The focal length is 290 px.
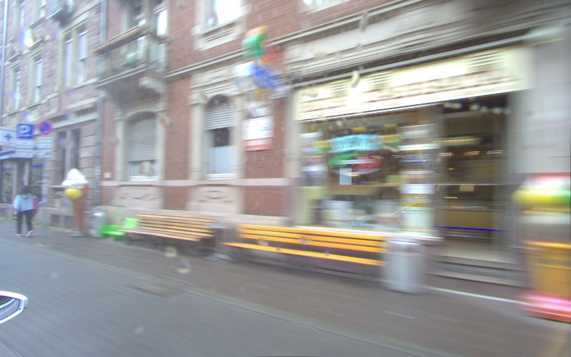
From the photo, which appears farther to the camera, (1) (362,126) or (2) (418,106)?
(1) (362,126)

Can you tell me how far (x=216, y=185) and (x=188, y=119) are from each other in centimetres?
200

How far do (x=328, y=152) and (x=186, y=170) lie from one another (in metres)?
3.97

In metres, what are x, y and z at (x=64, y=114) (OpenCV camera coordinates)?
(-8.19, -2.48, 10.83)

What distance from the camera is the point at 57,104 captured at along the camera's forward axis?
1159 cm

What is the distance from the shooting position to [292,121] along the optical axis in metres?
5.98

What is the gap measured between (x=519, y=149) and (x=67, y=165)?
43.5 feet

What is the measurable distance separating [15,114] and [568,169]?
66.4 feet

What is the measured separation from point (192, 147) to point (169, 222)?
193 cm

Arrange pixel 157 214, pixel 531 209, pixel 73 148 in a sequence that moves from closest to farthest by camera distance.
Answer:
pixel 531 209, pixel 157 214, pixel 73 148

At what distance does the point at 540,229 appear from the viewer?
349 centimetres

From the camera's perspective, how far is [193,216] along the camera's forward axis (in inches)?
285

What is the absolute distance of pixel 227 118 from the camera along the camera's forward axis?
7156 mm

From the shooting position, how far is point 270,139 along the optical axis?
20.4 feet

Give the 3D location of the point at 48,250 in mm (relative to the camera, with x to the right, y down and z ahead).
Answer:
(-5644, 1515, 6930)

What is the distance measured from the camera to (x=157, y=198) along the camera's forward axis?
811 cm

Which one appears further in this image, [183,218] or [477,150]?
[477,150]

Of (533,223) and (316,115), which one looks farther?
(316,115)

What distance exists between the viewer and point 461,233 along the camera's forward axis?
6.90 meters

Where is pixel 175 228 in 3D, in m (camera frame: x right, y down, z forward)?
(-2.73, 1.05, 7.23)

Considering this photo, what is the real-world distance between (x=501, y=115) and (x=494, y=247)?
2.68 meters

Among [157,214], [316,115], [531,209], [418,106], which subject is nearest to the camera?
[531,209]

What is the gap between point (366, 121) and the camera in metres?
5.72
